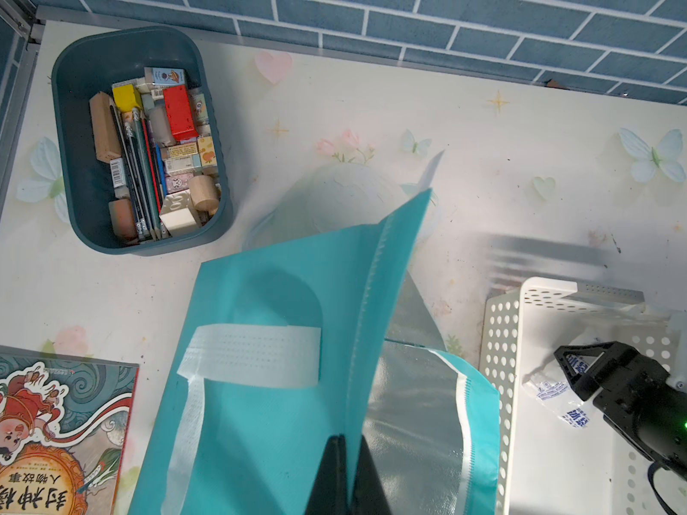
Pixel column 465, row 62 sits 45.9 cm from the camera.
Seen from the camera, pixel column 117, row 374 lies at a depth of 33.5 cm.
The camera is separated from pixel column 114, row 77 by 38.5 cm.
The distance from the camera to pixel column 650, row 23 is 38.1 cm.
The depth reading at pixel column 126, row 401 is 33.0 cm.
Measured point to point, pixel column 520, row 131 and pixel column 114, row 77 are 55.8 cm apart.
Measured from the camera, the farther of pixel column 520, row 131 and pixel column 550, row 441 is pixel column 520, row 131.
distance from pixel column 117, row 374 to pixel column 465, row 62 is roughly 62.2 cm
